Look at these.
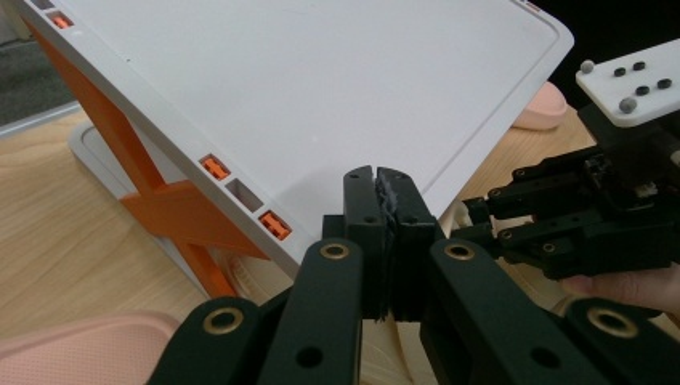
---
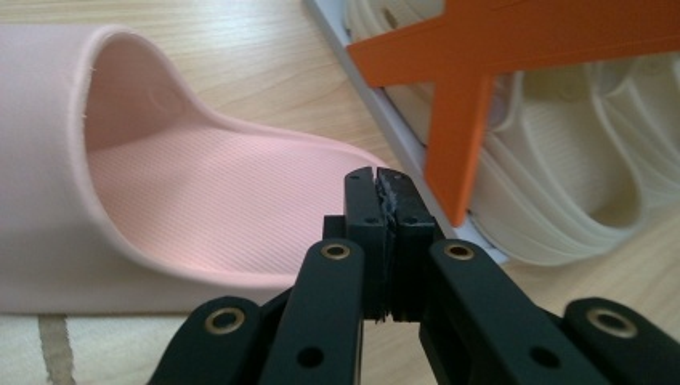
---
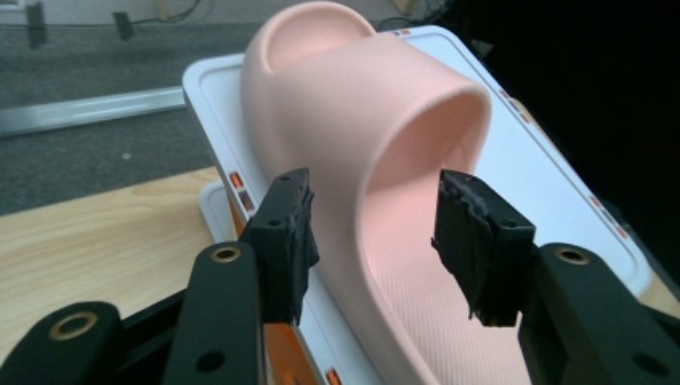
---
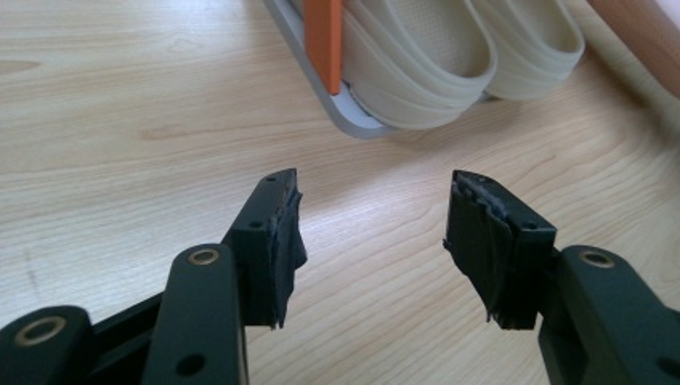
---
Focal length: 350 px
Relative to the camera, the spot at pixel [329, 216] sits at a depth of 8 inches.
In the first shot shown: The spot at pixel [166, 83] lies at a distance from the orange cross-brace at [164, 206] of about 3 inches.
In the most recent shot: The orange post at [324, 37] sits 8 inches from the camera.
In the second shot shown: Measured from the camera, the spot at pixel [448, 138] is 7 inches away.
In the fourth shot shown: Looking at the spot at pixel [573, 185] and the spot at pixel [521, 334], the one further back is the spot at pixel [573, 185].
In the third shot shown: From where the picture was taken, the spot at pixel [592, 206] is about 10 inches away.
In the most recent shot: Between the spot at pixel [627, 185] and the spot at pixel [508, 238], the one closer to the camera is the spot at pixel [508, 238].
